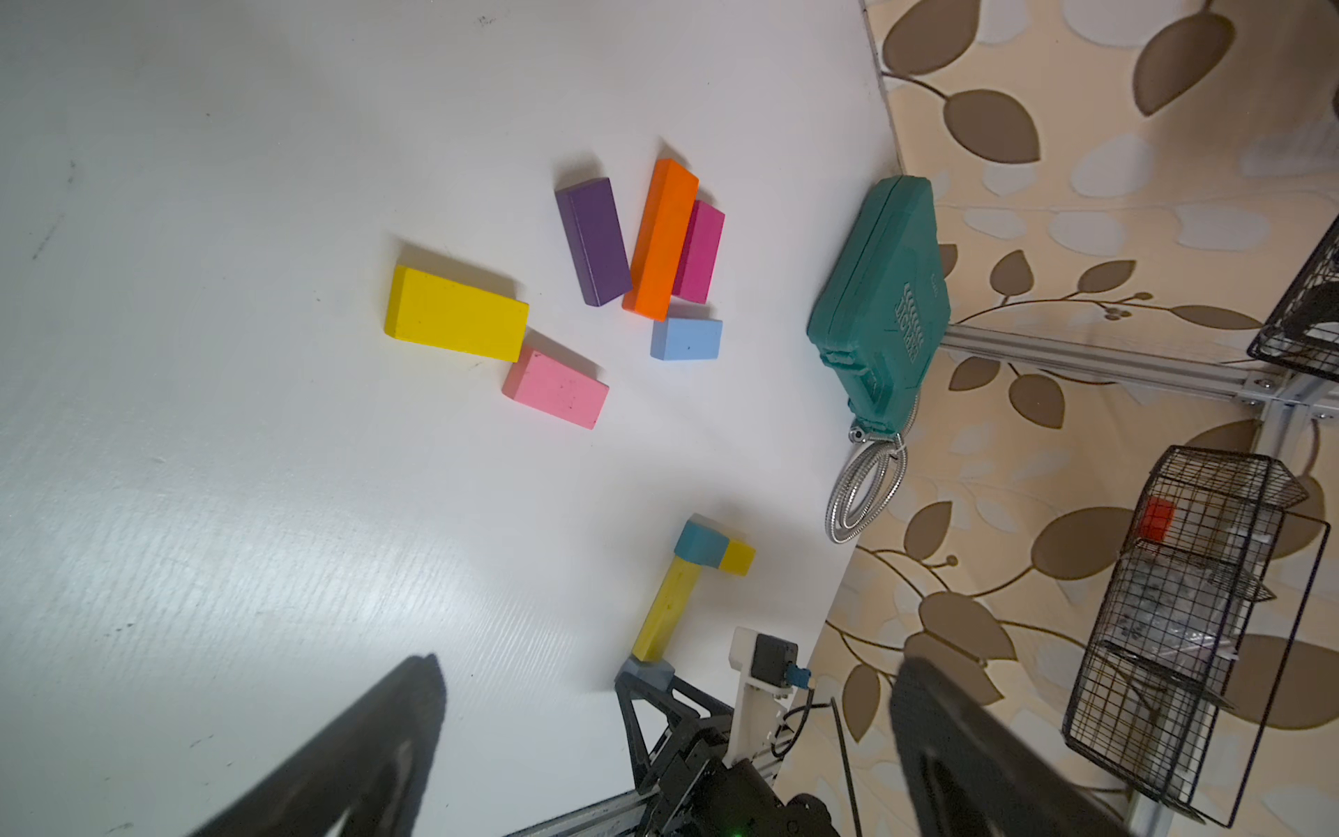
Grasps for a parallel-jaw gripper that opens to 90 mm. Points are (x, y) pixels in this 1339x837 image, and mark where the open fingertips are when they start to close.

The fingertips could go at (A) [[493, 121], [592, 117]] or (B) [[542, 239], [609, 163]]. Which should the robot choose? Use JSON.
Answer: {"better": "B", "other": "misses"}

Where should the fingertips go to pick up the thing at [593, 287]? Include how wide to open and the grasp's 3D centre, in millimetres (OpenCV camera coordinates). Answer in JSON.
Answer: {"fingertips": [[555, 256], [625, 232]], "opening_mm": 51, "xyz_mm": [-44, -93, 270]}

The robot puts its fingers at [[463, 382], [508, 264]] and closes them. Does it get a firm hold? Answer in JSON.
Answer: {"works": true}

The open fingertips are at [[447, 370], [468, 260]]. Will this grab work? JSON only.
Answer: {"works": true}

